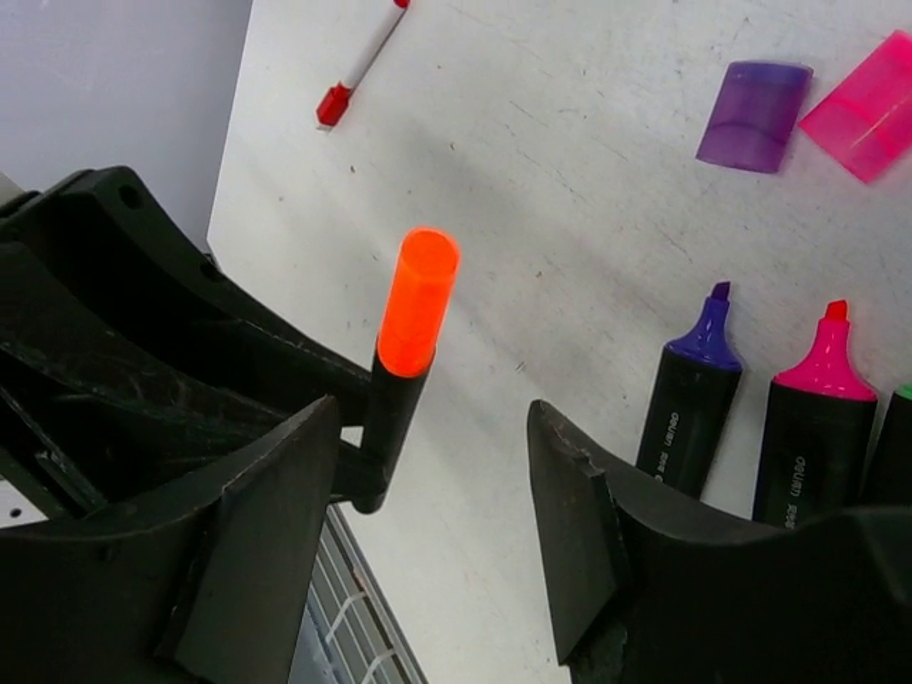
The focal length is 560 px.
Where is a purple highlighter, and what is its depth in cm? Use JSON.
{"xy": [761, 96], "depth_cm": 16.9}
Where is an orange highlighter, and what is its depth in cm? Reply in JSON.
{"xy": [429, 252], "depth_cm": 14.2}
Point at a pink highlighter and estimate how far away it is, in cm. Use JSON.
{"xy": [821, 406], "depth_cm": 15.9}
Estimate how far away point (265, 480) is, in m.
0.092
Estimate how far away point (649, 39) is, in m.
0.211
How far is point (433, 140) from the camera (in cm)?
31.2
